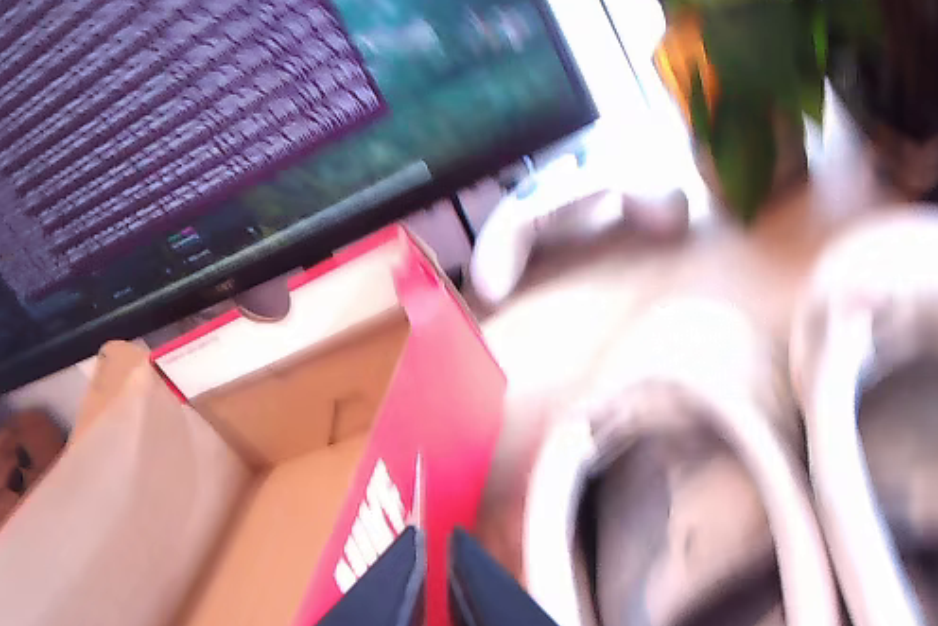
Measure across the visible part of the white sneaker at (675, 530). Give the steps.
True size ≈ 8.3 cm
Edges: (524, 565), (808, 501)
Apparent size = √((808 - 524)² + (565 - 501)²) = 291 px
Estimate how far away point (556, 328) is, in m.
0.54
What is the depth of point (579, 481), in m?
0.28
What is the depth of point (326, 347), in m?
0.50
